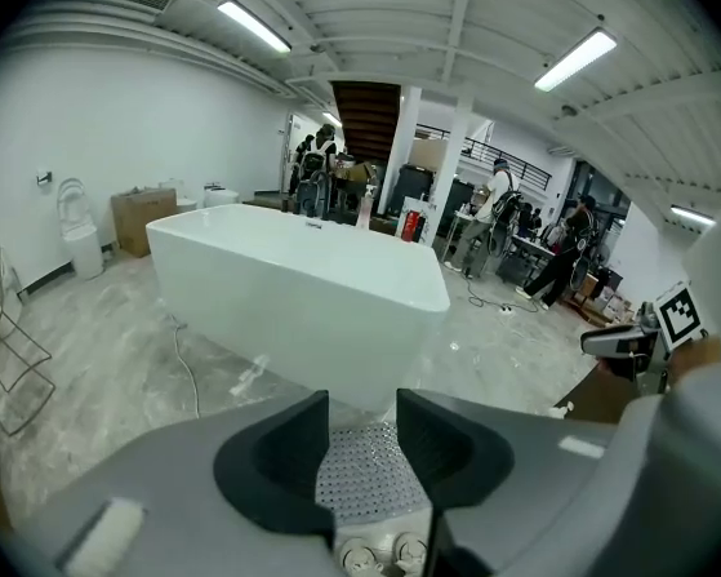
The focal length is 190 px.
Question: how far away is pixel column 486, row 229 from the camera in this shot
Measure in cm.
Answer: 225.5 cm.

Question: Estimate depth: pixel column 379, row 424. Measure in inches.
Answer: 27.7 in.

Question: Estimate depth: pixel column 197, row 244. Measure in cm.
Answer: 60.5 cm.

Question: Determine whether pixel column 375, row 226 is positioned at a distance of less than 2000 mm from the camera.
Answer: No.

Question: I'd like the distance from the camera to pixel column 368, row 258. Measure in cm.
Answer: 71.3 cm.

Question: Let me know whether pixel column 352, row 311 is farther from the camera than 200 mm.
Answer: Yes.

